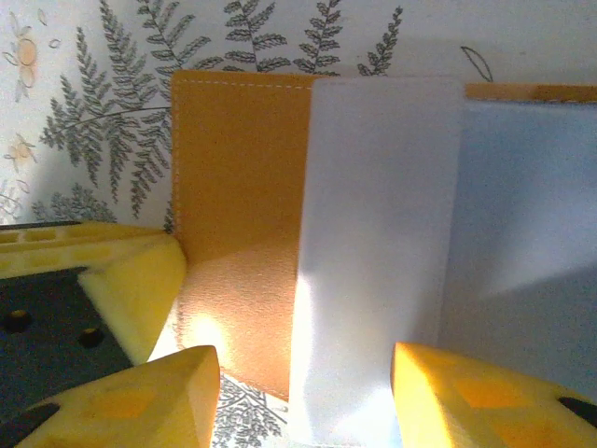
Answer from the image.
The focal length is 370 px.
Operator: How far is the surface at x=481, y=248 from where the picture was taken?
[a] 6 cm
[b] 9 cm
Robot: [b] 9 cm
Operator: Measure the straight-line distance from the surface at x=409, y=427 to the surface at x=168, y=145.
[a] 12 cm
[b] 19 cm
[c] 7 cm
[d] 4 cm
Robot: [a] 12 cm
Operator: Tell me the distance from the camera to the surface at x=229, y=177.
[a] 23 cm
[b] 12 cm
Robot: [b] 12 cm
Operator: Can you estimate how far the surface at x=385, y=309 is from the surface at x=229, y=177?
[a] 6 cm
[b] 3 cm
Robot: [a] 6 cm
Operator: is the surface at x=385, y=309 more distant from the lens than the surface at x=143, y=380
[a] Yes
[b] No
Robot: [a] Yes
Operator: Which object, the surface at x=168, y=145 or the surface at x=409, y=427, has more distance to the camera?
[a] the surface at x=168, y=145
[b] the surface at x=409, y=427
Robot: [a] the surface at x=168, y=145
